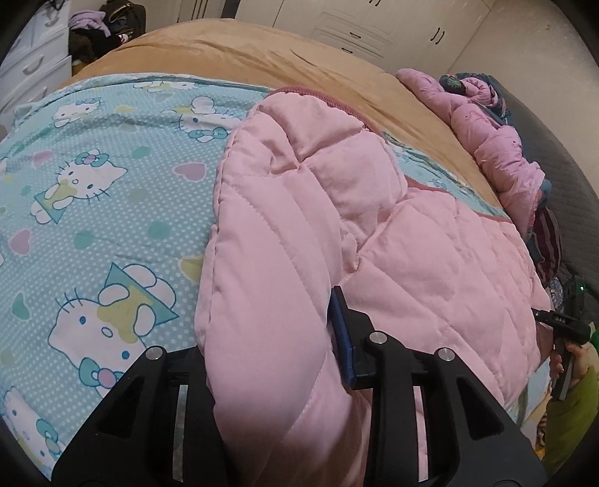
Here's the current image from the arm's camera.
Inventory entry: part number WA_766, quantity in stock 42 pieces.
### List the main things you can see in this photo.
Bed, bedding, pink quilted item, cabinets, drawers, gripper

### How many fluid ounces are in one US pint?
There are 16 US fluid ounces in one US pint.

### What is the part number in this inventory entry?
WA_766

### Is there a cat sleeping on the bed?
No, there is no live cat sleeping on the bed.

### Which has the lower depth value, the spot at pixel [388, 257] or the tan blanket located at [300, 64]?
The spot at pixel [388, 257]

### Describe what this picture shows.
A gripper is holding up a pink quilted piece of fabric over a bed, with cabinets in the background and a hand holding another device at the right.

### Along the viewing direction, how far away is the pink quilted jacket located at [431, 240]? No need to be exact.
About 0.14 m

